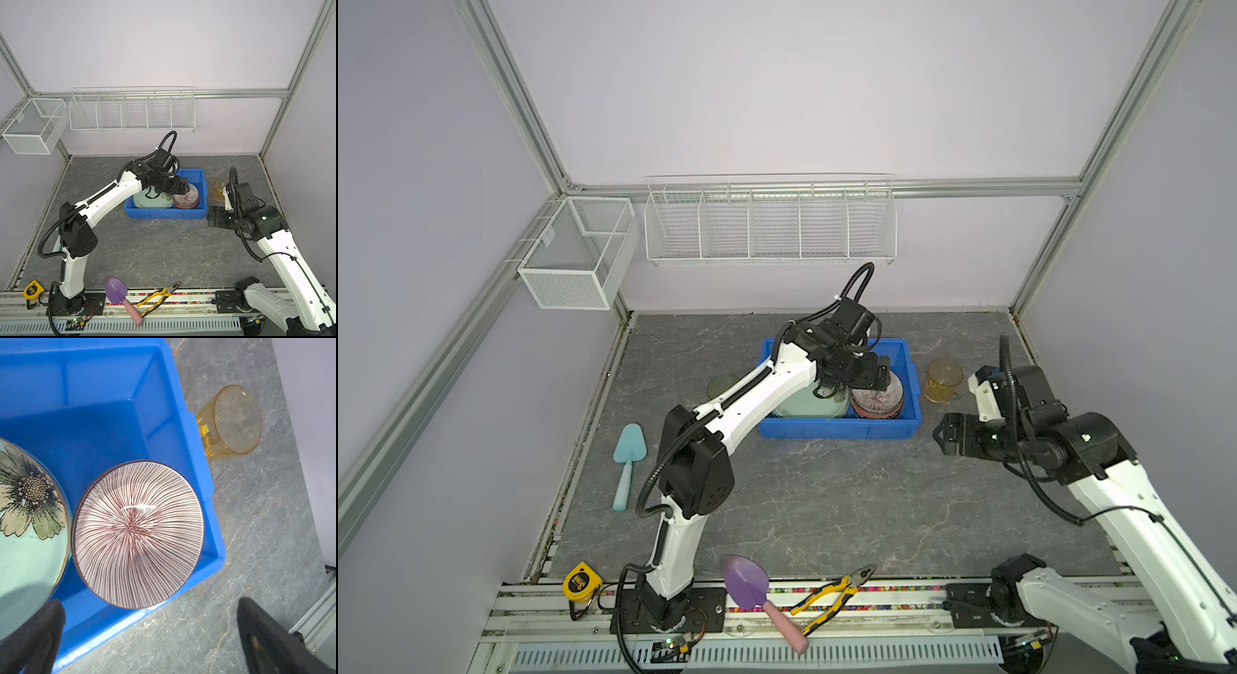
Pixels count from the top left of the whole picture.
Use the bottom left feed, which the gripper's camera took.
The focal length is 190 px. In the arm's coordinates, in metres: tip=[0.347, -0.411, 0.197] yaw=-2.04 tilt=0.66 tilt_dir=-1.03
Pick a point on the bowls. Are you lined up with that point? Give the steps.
Bowls: at (137, 534)
Going straight down, the gripper lands at: (110, 571)
Offset right in the image ≈ 0.034 m
Offset up in the image ≈ 0.028 m
Image right, in the arm's axes = (cos(yaw), sin(yaw)) = (cos(-2.04), sin(-2.04)) = (-0.452, -0.892)
Image up, in the arm's axes = (-sin(yaw), cos(yaw)) = (0.892, -0.452)
Move = offset right × image right + offset up × image up = 0.034 × (-0.452, -0.892) + 0.028 × (0.892, -0.452) = (0.010, -0.043) m
Goal = tip + move = (0.347, -0.411) + (0.010, -0.043) = (0.357, -0.454) m
Length of the move = √(0.010² + (-0.043)²) = 0.044 m
Lined up (within 0.02 m)? 0.044 ≥ 0.02, so no
